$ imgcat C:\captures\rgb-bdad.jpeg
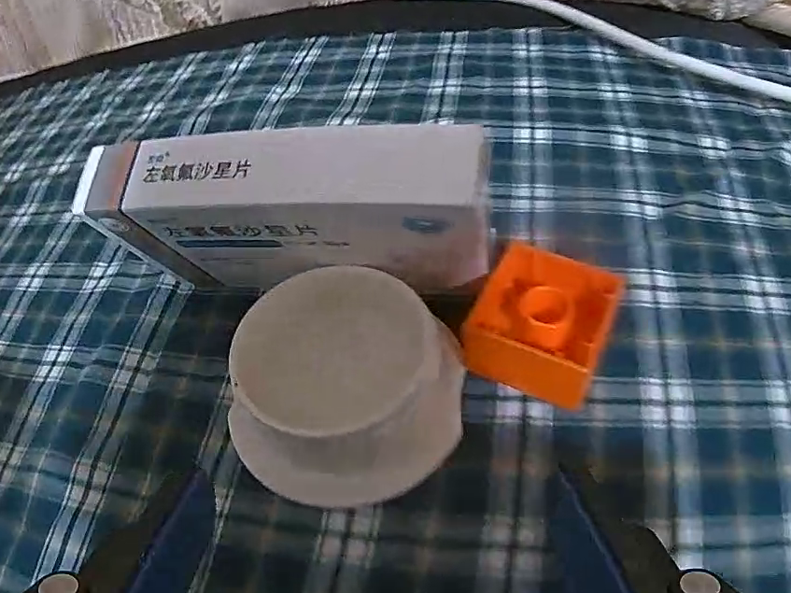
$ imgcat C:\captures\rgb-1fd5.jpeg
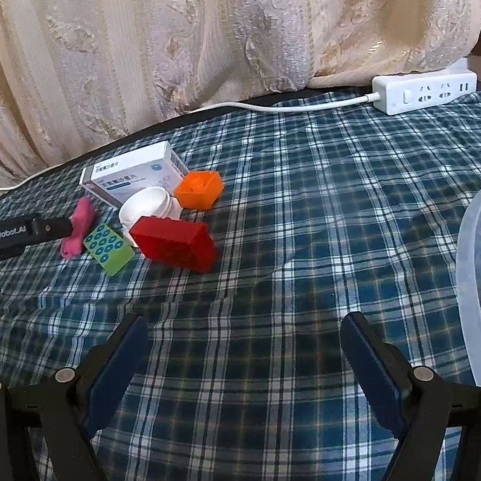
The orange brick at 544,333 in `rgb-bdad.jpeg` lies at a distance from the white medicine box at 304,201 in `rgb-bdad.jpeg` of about 62 millimeters.
